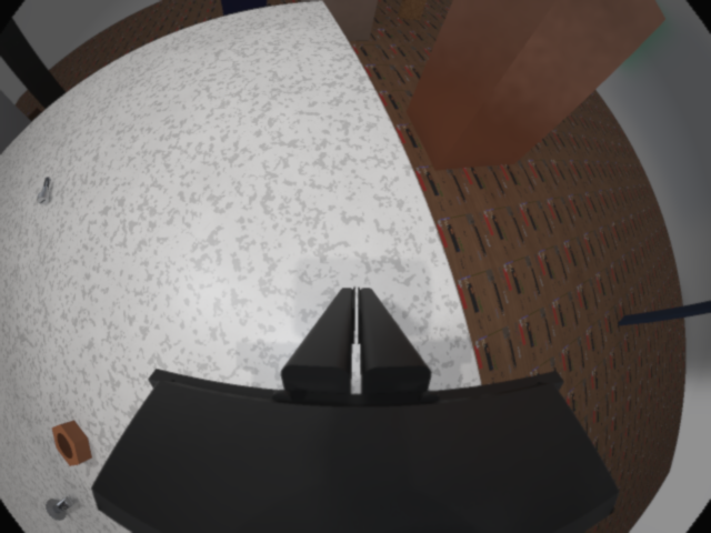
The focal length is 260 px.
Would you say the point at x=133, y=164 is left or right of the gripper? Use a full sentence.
Compared with the jaws, the point at x=133, y=164 is off to the left.

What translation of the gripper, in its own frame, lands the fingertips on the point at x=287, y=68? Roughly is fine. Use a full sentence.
The displacement from the fingertips to the point at x=287, y=68 in the end-effector frame is 6 cm to the left, 15 cm up and 13 cm forward.

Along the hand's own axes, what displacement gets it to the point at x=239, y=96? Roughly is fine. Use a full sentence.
To land the fingertips on the point at x=239, y=96, translate the gripper 9 cm to the left, 12 cm up and 10 cm forward.

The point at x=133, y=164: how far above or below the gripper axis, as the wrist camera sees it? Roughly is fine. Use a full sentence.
In the wrist view, the vertical jog that puts the tool tip in line with the point at x=133, y=164 is 8 cm up.

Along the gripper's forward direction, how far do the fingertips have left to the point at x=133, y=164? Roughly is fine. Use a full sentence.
To be level with the point at x=133, y=164, the gripper must still advance 6 cm.

